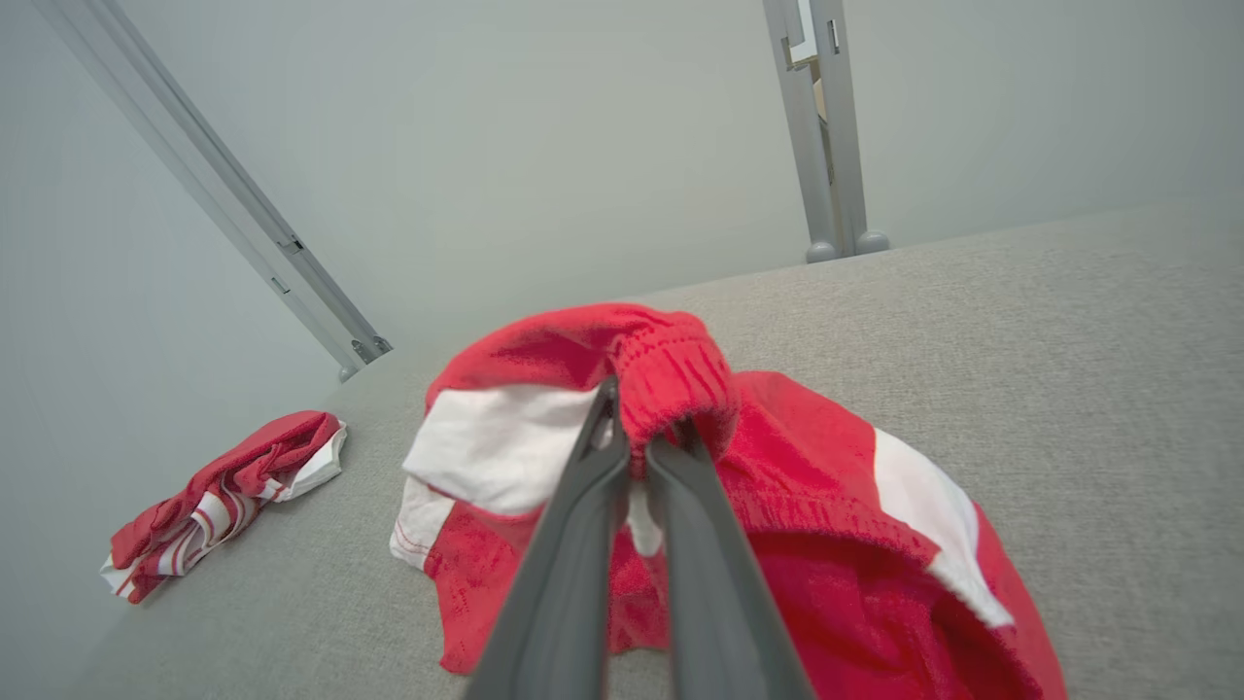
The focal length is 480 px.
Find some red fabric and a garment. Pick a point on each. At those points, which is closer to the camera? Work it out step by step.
Red fabric: at (274, 453), depth: about 39.8 cm
Garment: at (486, 455), depth: about 11.7 cm
Compare the depths: 11.7 < 39.8
Closer: garment
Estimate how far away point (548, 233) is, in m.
0.799
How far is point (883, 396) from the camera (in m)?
0.256
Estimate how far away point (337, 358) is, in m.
0.998
